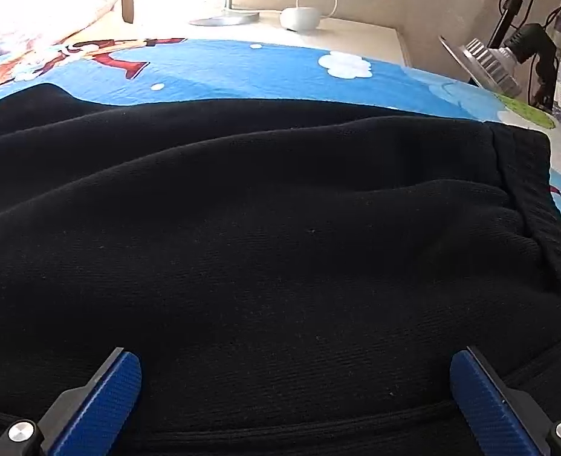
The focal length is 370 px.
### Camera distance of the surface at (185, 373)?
107 mm

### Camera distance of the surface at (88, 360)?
107 mm

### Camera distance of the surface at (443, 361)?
108 mm

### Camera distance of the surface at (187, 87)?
307 mm

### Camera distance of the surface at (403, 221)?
143 mm

